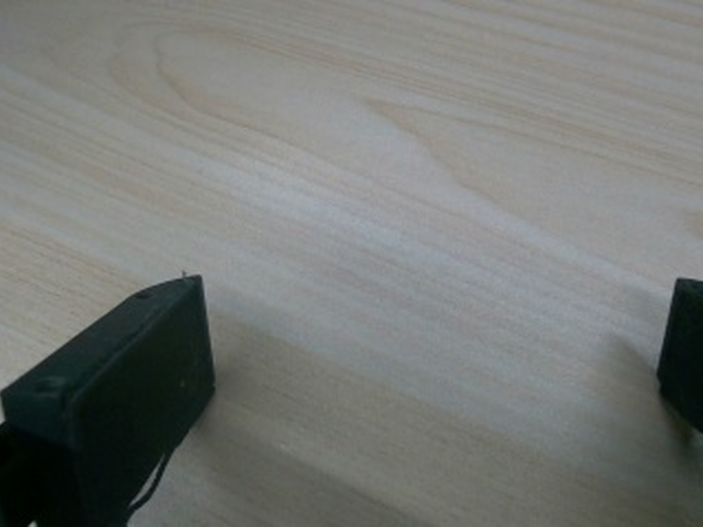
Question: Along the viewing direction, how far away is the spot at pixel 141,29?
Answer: I'd estimate 6.1 inches.

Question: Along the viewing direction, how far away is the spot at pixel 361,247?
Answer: I'd estimate 4.5 inches.

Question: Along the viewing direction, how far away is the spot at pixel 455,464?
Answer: I'd estimate 3.6 inches.

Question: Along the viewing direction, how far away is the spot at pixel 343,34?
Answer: I'd estimate 5.8 inches.

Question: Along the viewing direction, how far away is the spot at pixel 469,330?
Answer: I'd estimate 4.0 inches.

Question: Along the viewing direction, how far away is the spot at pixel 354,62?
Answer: I'd estimate 5.6 inches.

